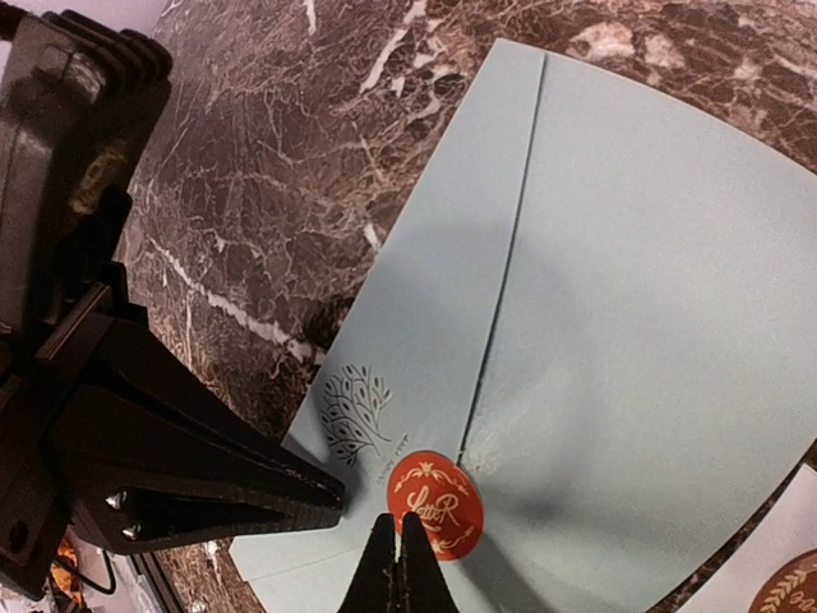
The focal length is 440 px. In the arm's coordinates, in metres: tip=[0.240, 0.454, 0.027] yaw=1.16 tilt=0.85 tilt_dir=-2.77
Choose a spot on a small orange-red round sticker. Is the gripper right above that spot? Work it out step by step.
Small orange-red round sticker: at (427, 485)
Spot straight below the gripper: (430, 514)
Offset right in the picture: about 0.001 m
Offset up in the picture: about 0.008 m
Picture right, in the arm's axes = (cos(yaw), sin(yaw)) = (cos(1.16), sin(1.16)) = (0.399, 0.917)
Picture up, in the arm's axes = (-sin(yaw), cos(yaw)) = (-0.917, 0.399)
Move = offset right * picture right + offset up * picture up = 0.001 * (0.399, 0.917) + 0.008 * (-0.917, 0.399) = (-0.007, 0.004) m
New position = tip + move = (0.240, 0.454) + (-0.007, 0.004) = (0.233, 0.458) m
Distance to move = sqrt((-0.007)^2 + 0.004^2) = 0.008 m
Lined up (within 0.02 m)? 0.008 < 0.02, so yes
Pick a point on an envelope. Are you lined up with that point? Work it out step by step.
Envelope: at (582, 319)
Spot straight below the gripper: (430, 514)
Offset right in the picture: about 0.039 m
Offset up in the picture: about 0.048 m
Picture right, in the arm's axes = (cos(yaw), sin(yaw)) = (cos(1.16), sin(1.16)) = (0.399, 0.917)
Picture up, in the arm's axes = (-sin(yaw), cos(yaw)) = (-0.917, 0.399)
Move = offset right * picture right + offset up * picture up = 0.039 * (0.399, 0.917) + 0.048 * (-0.917, 0.399) = (-0.028, 0.055) m
New position = tip + move = (0.240, 0.454) + (-0.028, 0.055) = (0.212, 0.509) m
Distance to move = sqrt((-0.028)^2 + 0.055^2) = 0.062 m
Lined up (within 0.02 m)? 0.062 >= 0.02, so no
